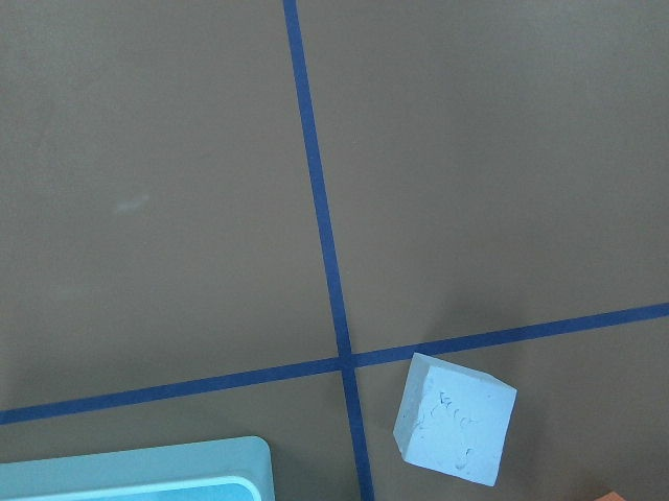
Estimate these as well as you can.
does the camera sit more than 70 centimetres from the spot at pixel <134, 64>
Answer yes or no.
Answer: No.
Could you estimate how far the spot at pixel <666, 52> is from the camera?
Answer: It's roughly 37.7 centimetres from the lens.
I'm wondering how far the spot at pixel <666, 52> is from the spot at pixel <119, 315>.
Answer: About 46.8 centimetres, straight-line.
Find the distance between the spot at pixel <480, 454> and the camera.
Answer: The spot at pixel <480, 454> sits about 30.0 centimetres away.
how far away is the spot at pixel <335, 388> from the camera in this shot
Answer: Approximately 36.3 centimetres.
Depth of the spot at pixel <119, 315> from the viewer?
Answer: The spot at pixel <119, 315> sits about 36.4 centimetres away.
